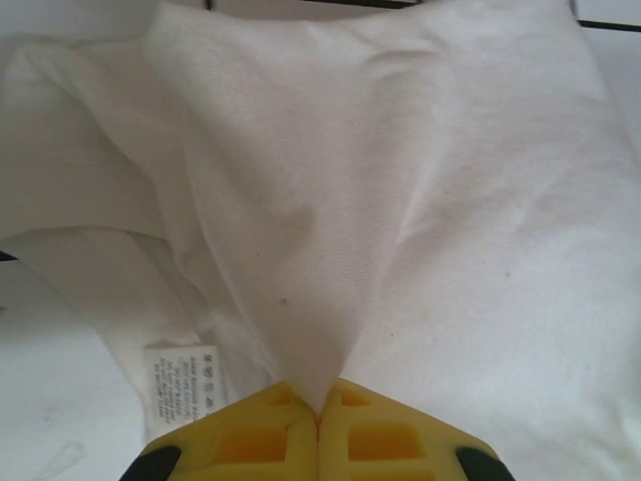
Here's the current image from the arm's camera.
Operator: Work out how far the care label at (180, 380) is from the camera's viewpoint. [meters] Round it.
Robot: About 0.15 meters from the camera.
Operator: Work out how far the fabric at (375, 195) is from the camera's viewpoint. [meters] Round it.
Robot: About 0.15 meters from the camera.
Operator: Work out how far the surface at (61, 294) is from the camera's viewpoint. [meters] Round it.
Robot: About 0.15 meters from the camera.
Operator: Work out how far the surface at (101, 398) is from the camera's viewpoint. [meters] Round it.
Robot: About 0.15 meters from the camera.
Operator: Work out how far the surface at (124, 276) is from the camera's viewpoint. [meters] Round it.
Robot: About 0.15 meters from the camera.
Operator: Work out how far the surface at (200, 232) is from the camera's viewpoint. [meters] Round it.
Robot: About 0.15 meters from the camera.
